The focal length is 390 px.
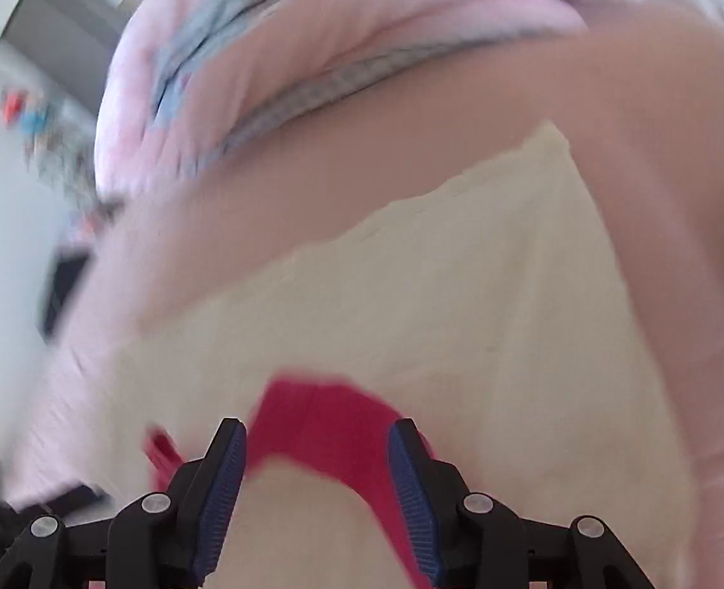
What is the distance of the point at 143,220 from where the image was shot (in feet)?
2.480

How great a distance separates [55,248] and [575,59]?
98.30 inches

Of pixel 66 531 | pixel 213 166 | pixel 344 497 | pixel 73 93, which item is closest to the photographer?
pixel 66 531

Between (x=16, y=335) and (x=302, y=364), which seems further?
(x=16, y=335)

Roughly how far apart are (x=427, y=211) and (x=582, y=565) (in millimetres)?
257

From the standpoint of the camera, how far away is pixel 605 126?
245 millimetres

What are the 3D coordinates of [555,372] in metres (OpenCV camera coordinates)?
(0.097, 0.036, 0.175)

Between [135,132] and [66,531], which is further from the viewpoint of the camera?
[135,132]

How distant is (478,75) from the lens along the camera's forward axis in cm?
37.2

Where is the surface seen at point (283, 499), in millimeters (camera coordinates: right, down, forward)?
(-45, 123, 210)

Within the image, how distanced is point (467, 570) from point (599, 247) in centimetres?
19.5

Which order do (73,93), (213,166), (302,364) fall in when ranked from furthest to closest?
(73,93) > (213,166) > (302,364)

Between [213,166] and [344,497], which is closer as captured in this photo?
[344,497]

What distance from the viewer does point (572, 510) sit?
0.443ft

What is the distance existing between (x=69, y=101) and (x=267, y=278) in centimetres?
283.3

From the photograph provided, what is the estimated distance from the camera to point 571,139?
253mm

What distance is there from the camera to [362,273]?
28.5cm

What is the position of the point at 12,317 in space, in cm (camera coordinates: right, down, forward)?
(-185.5, 8.0, 147.4)

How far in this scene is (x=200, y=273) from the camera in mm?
439

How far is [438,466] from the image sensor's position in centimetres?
9.0

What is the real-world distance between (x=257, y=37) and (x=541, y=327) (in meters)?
0.475

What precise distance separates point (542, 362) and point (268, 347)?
7.88 inches

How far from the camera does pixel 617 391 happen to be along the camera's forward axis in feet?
0.502
